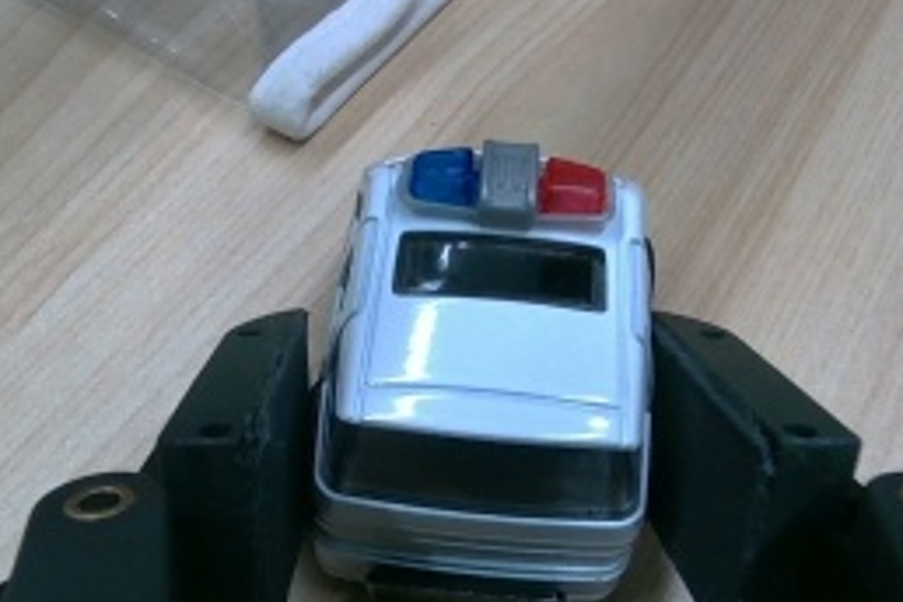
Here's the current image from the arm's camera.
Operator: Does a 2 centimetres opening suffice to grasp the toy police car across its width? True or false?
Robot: False.
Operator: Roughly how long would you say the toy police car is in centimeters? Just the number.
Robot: 5.4
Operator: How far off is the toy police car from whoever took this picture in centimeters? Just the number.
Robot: 8.1
